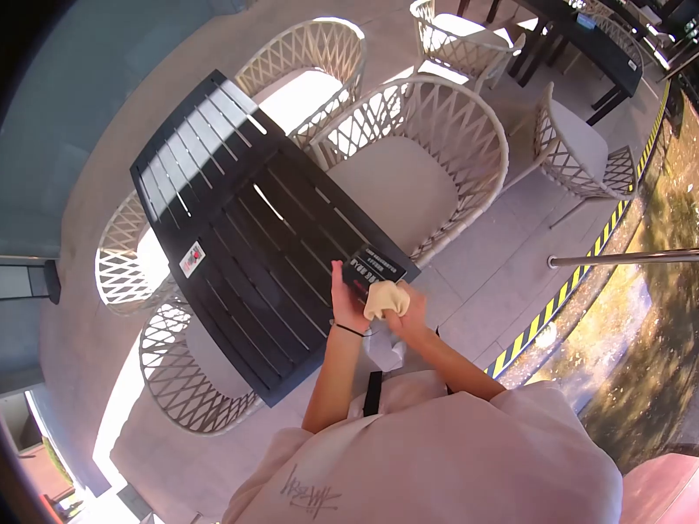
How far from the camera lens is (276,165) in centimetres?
82.0

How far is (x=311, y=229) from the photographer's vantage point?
0.781 metres

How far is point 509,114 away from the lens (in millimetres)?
1375

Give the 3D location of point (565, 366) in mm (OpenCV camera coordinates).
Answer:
(1505, 743, 1324)

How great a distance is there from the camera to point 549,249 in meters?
1.322

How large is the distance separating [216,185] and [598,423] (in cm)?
320.9

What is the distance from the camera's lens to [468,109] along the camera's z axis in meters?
0.751

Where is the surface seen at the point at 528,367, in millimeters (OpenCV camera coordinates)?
(1157, 697, 1374)

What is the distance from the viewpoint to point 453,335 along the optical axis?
1.390 m

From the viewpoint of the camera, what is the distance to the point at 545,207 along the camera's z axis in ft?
4.393

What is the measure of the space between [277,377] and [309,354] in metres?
0.136

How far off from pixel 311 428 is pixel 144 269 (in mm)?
1347

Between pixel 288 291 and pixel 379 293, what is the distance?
0.415 metres

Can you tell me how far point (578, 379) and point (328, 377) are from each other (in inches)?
78.07

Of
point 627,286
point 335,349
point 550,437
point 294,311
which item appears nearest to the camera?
point 550,437

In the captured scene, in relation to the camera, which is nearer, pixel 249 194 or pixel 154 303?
pixel 249 194

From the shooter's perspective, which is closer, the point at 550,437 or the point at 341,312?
the point at 550,437

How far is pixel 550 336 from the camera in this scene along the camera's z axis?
137.6 cm

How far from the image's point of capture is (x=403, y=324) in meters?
0.442

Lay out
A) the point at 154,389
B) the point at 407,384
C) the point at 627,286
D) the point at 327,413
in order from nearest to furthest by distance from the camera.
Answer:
the point at 327,413, the point at 407,384, the point at 154,389, the point at 627,286

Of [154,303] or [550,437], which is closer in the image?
[550,437]

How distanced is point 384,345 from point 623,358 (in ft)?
13.432

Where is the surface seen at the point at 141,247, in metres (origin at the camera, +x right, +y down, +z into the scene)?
(-1.222, -0.093, 1.209)
